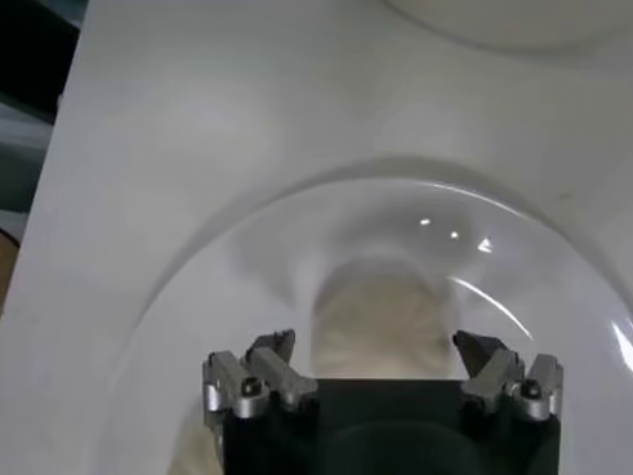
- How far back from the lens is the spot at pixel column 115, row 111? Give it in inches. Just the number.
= 11.4
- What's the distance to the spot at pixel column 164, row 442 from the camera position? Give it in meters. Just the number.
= 0.242
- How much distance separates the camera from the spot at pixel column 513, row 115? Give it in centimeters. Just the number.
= 27.3
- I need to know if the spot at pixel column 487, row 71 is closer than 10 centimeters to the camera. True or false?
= False
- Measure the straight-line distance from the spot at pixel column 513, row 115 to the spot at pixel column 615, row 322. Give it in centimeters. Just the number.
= 14.3
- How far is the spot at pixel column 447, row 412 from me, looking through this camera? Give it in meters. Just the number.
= 0.143
